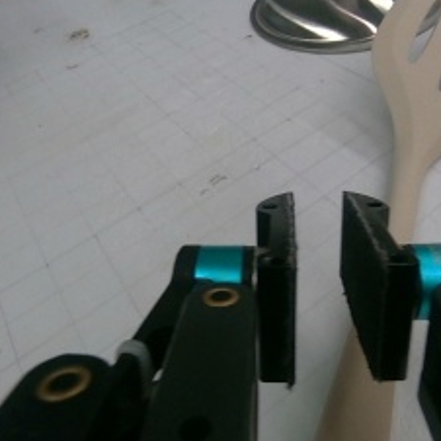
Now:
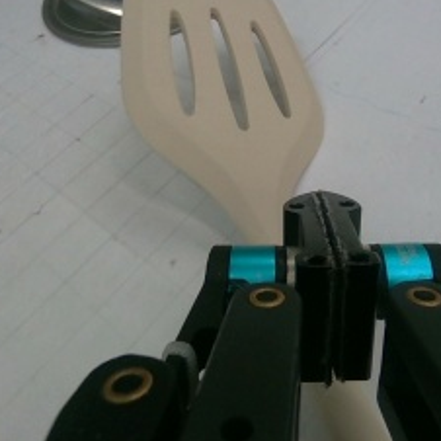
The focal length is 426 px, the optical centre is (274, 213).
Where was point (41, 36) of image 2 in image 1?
[250, 36]
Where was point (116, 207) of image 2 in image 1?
[325, 175]
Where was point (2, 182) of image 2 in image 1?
[225, 141]
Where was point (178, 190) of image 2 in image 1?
[380, 171]
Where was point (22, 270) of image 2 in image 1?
[247, 208]
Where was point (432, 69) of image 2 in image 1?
out of view
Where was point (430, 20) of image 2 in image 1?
out of view
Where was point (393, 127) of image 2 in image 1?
out of view
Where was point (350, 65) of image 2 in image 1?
out of view
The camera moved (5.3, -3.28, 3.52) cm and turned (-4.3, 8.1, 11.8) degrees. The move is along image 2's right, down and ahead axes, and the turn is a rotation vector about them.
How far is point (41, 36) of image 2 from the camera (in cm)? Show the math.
Same point in image 1: (250, 36)
Lens distortion: small
Without the rotation = (250, 36) rotated by (4.3, -8.1, -11.8) degrees = (145, 8)
Disparity in x = 145 - 41 = 104 px
Pixels from centre = 145 - 274 = -129 px
Depth = (focal length * move right - pixels from centre * move ahead) / disparity = (426 * 5.3 - (-129) * 3.52) / 104 = (2257.8 - (-454.08)) / 104 = 2711.88 / 104 = 26.1 cm
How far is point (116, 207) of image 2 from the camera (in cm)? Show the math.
Same point in image 1: (325, 175)
Lens distortion: small
Without the rotation = (325, 175) rotated by (4.3, -8.1, -11.8) degrees = (253, 139)
Disparity in x = 253 - 116 = 137 px
Pixels from centre = 253 - 274 = -21 px
Depth = (focal length * move right - pixels from centre * move ahead) / disparity = (426 * 5.3 - (-21) * 3.52) / 137 = (2257.8 - (-73.92)) / 137 = 2331.72 / 137 = 17.0 cm
